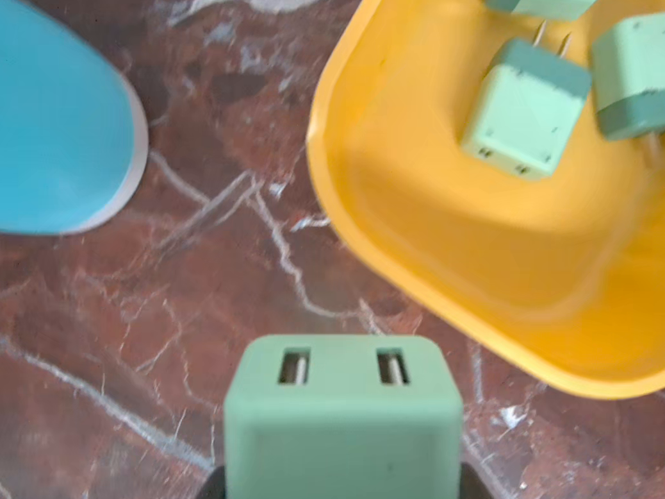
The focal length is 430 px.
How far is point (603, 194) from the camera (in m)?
0.209
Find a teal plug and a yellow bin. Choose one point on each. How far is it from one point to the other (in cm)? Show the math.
Teal plug: pixel (343, 409), depth ≈ 6.9 cm
Yellow bin: pixel (596, 270), depth ≈ 20.7 cm
Gap in the image plane ≈ 12.2 cm
Depth gap = 20.7 - 6.9 = 13.8 cm
Distance = √(gap in the image plane² + depth gap²) = √(12.2² + 13.8²) = 18.4 cm
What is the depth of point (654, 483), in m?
0.214
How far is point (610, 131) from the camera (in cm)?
20.0
